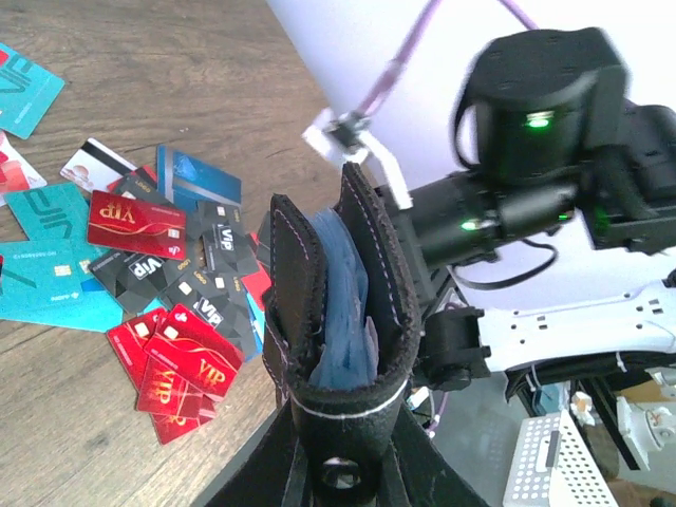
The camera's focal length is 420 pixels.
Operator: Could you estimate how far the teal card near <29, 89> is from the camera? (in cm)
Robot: 36 centimeters
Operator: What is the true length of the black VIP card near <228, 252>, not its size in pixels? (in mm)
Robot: 86 millimeters
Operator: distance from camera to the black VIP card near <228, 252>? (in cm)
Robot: 45 centimeters
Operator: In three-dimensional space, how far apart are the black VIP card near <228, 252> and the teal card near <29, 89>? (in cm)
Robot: 23 centimeters
